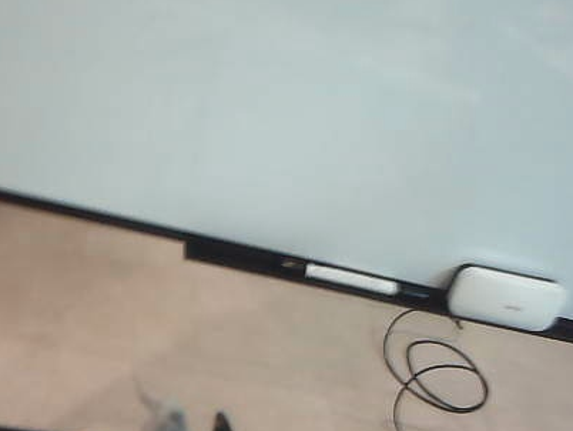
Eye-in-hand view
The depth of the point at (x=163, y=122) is 24.4 inches.
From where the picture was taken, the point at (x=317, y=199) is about 26.9 inches away.
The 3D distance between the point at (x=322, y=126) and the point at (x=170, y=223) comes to 7.5 inches.
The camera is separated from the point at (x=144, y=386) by 54.9 inches.
